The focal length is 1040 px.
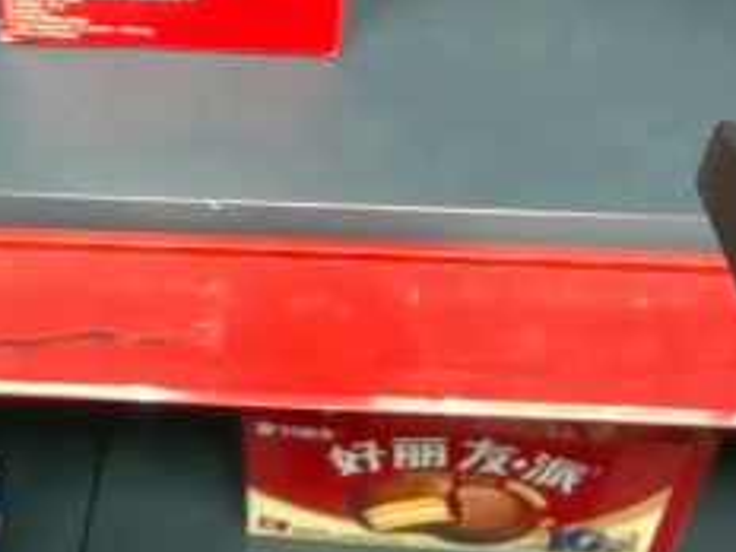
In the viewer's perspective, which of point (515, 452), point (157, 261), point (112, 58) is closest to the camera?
point (157, 261)

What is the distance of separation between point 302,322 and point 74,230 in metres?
0.059

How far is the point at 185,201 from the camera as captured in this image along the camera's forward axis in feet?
0.801

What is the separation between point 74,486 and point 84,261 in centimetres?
46.5

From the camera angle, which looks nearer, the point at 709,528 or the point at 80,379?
the point at 80,379

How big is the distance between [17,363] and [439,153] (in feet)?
0.385

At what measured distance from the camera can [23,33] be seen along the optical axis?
0.294 m

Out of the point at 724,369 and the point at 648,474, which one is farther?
the point at 648,474

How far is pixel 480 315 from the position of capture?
0.249 m

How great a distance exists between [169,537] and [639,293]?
0.470 m

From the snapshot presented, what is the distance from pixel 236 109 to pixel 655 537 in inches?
18.79

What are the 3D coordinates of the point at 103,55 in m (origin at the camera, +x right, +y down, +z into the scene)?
(-0.078, -0.065, 0.295)

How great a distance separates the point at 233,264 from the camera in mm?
241

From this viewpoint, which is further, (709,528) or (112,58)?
(709,528)

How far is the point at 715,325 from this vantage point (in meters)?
0.252

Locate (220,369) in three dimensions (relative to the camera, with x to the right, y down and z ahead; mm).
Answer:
(-36, 22, 252)

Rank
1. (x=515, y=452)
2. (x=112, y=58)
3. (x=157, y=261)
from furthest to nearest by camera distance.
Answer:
(x=515, y=452) > (x=112, y=58) > (x=157, y=261)

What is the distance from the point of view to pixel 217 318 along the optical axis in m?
0.247

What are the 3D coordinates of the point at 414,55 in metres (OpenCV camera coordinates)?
(0.013, -0.065, 0.303)

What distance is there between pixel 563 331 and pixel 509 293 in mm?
16

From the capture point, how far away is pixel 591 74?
0.299m

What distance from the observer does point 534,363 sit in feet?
0.836

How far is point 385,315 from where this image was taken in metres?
0.248
